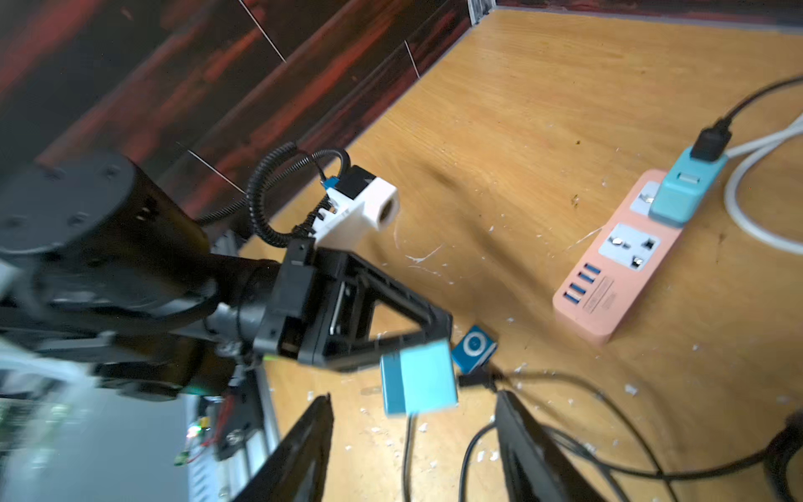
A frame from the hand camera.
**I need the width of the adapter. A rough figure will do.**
0.04 m

